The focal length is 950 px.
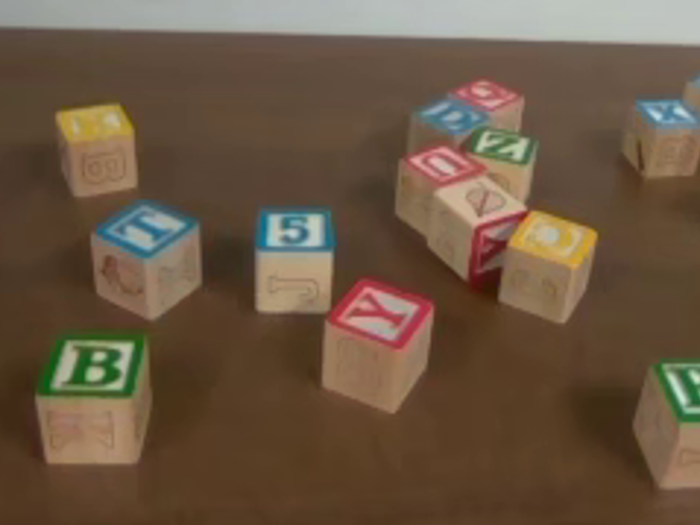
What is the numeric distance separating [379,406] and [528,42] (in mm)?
361

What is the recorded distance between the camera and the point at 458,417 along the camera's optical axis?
343mm

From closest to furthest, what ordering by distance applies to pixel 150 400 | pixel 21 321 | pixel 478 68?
pixel 150 400
pixel 21 321
pixel 478 68

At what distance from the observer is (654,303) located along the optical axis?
402 millimetres

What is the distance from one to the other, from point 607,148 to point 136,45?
0.959 ft

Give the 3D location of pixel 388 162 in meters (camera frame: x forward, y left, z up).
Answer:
(0.485, -0.020, 0.052)

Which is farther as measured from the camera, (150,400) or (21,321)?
(21,321)

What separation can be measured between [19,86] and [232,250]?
0.200 metres

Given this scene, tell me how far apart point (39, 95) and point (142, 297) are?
0.206 m

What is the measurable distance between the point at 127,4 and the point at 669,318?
15.21 inches

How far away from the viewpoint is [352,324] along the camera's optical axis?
1.103 feet

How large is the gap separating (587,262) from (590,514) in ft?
0.364

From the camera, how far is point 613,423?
344 mm

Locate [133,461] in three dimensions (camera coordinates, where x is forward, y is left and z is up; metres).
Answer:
(0.320, 0.070, -0.064)

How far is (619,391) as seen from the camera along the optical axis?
358mm

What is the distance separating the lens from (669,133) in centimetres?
47.0

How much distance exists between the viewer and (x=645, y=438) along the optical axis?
0.330 meters

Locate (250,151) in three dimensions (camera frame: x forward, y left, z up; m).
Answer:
(0.489, 0.050, 0.058)

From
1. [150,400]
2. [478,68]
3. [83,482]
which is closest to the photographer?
[83,482]

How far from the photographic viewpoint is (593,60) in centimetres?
60.3

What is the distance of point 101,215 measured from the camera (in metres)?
0.435
